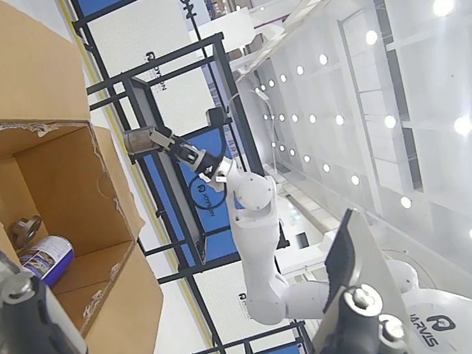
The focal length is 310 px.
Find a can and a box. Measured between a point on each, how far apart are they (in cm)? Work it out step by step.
Can: pixel (50, 256), depth ~ 45.1 cm
Box: pixel (35, 99), depth ~ 34.3 cm
Difference across the image ~ 20.2 cm
Depth difference = 45.1 - 34.3 = 10.8 cm
Distance = sqrt(difference across the image**2 + depth difference**2) = sqrt(20.2**2 + 10.8**2) = 22.9 cm
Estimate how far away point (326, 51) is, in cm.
546.5
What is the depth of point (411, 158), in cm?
485.8
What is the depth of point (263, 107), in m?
6.537
